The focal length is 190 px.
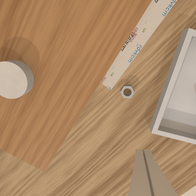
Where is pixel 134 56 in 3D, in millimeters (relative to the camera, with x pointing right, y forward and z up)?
(55, 276, 62)

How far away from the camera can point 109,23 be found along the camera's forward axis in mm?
266

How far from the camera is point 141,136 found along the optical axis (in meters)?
0.314

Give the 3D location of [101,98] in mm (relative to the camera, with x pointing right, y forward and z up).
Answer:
(7, 302, 0)

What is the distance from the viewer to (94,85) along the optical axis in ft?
0.968

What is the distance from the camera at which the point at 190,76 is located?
0.271 meters

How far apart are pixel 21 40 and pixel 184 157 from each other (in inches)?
12.79

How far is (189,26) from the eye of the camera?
0.834 feet

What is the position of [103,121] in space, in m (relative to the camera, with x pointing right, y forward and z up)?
(0.011, 0.314, -0.039)

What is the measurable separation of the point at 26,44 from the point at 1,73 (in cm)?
5.5

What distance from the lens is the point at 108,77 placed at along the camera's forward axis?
0.954ft

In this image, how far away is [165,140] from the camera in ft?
1.018

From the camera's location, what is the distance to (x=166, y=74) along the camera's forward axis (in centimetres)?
27.8

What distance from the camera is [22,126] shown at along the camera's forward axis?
333 mm
